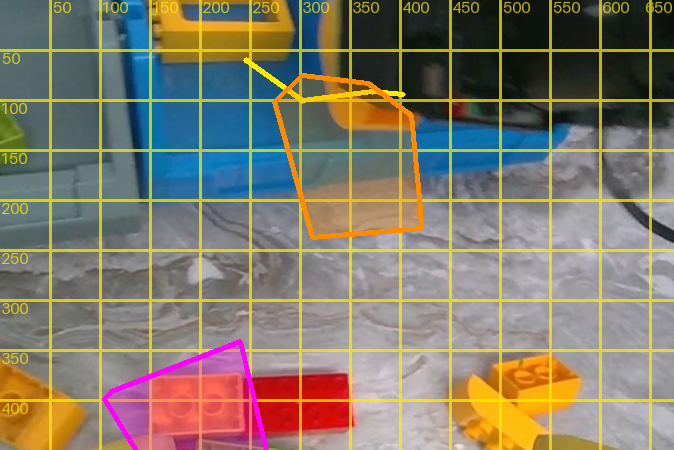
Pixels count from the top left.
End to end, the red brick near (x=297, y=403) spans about 2.4 in.
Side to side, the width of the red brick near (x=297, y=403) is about 1.2 in.
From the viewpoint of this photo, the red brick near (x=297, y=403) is 12.8 in away.
